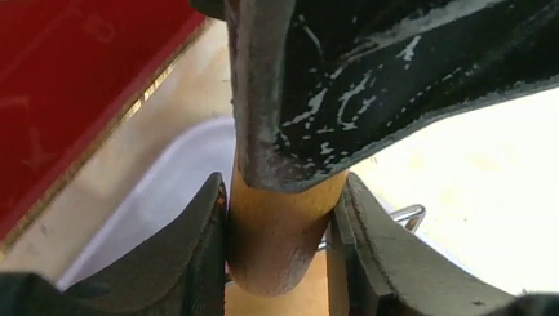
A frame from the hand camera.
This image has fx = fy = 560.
| point (297, 307) z distance from camera | 15.8 centimeters |
| Distance (point (408, 19), point (297, 307)) | 11.9 centimeters |
| point (421, 232) distance from lens | 22.6 centimeters |
